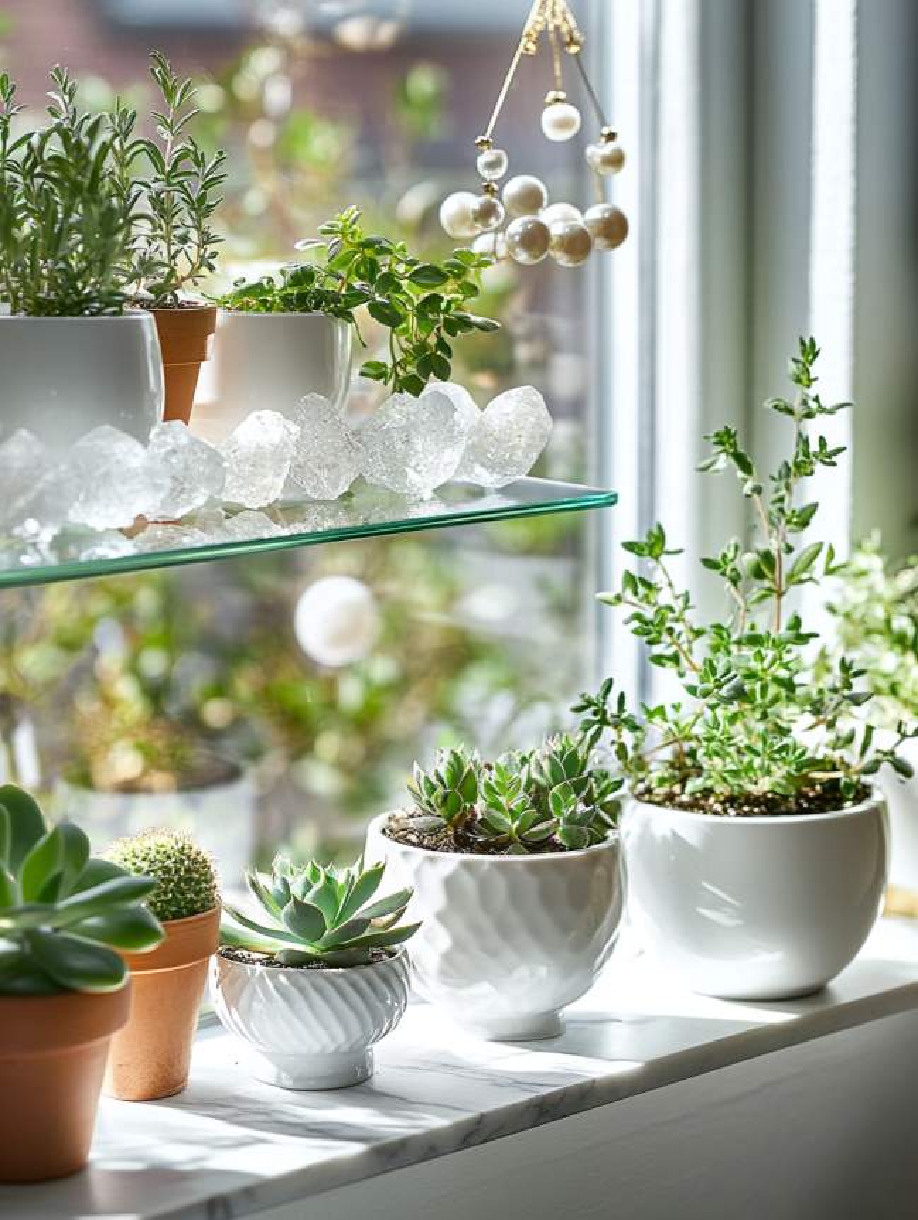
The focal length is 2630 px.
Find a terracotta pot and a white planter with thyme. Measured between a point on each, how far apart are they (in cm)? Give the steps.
Terracotta pot: at (163, 1011), depth: about 109.5 cm
White planter with thyme: at (750, 747), depth: about 120.0 cm
Offset across the image: about 27.7 cm
Depth offset = 120.0 - 109.5 = 10.5 cm
Distance = sqrt(offset across the image^2 + depth offset^2) = sqrt(27.7^2 + 10.5^2) = 29.6 cm
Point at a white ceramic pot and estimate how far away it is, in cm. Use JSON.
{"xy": [756, 895], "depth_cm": 119.5}
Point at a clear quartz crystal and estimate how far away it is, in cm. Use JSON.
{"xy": [413, 443], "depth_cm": 108.7}
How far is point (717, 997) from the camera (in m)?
1.240
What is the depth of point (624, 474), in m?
1.394
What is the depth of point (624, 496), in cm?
139.1
